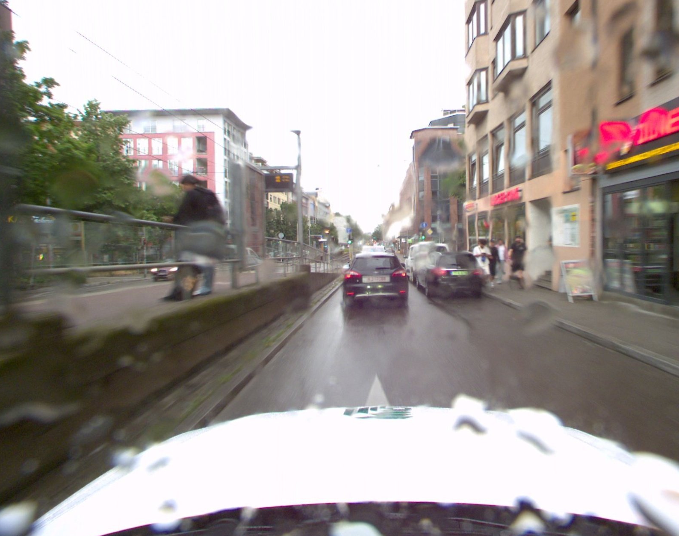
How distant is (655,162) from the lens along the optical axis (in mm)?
7471

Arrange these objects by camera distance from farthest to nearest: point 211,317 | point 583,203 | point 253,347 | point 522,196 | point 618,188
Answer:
1. point 522,196
2. point 583,203
3. point 618,188
4. point 253,347
5. point 211,317

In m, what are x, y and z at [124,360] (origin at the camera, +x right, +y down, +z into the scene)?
(-1.76, 0.74, 3.62)

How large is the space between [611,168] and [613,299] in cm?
297

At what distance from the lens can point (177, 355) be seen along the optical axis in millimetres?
4700

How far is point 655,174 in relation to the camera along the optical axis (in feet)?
24.7

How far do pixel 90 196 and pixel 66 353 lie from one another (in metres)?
23.5

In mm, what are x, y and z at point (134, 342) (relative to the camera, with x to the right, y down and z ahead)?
(-1716, 617, 3696)

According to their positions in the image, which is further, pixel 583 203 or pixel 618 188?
pixel 583 203

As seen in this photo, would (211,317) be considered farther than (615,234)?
No

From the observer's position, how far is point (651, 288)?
9.39 m

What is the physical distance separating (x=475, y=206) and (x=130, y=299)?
19.3 meters

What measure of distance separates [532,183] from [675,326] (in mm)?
8229

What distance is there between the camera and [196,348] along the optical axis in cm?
509

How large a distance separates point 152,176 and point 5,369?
62.2 meters

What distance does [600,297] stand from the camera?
380 inches

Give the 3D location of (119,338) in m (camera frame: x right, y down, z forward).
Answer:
(-1.72, 0.54, 3.48)

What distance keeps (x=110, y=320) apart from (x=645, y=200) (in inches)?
372

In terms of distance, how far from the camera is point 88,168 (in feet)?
68.5

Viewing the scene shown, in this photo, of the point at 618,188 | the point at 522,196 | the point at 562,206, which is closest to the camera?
the point at 618,188

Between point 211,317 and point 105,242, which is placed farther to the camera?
point 105,242

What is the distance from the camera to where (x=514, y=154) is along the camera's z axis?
15.9m

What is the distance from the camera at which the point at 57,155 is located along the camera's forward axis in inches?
736
